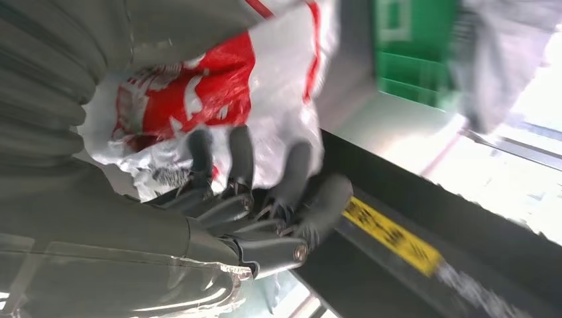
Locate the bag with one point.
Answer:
(219, 99)

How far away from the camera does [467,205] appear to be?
15.7 cm

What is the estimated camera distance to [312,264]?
189 mm

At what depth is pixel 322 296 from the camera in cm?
17.4
